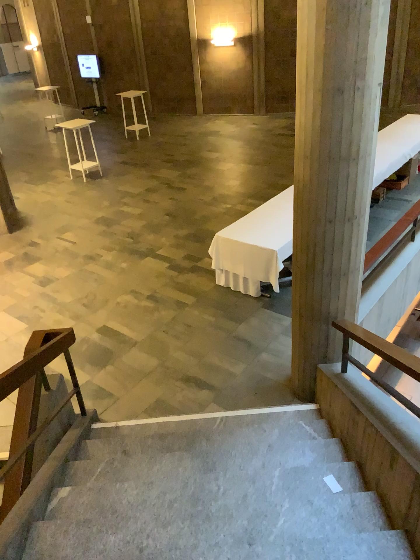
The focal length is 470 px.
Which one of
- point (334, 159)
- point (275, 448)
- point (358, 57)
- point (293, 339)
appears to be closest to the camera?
point (358, 57)

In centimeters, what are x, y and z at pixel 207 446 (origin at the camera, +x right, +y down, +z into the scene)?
(-1, 124, 335)

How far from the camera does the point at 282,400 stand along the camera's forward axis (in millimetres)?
4133

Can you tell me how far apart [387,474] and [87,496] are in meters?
1.76

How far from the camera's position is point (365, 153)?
3.02 m

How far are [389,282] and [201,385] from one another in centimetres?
218

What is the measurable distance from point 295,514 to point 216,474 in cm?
62

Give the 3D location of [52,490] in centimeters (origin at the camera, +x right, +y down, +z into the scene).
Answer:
(-100, 138, 297)

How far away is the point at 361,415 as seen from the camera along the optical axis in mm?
2807

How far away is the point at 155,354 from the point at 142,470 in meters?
1.93

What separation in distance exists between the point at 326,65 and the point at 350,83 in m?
0.18

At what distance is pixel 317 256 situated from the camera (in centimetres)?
339

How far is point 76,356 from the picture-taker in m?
4.97

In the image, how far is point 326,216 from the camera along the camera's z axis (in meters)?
3.24

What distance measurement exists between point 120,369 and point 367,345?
9.12ft

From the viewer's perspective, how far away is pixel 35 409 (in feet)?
10.2

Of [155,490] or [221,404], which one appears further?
[221,404]

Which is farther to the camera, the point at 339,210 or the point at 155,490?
the point at 339,210

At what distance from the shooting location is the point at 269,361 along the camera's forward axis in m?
4.73

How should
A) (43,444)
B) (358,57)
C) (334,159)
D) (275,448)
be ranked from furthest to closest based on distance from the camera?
(43,444) → (275,448) → (334,159) → (358,57)

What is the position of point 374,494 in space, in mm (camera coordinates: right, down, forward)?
(910, 1216, 2572)

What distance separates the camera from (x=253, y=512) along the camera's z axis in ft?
8.31
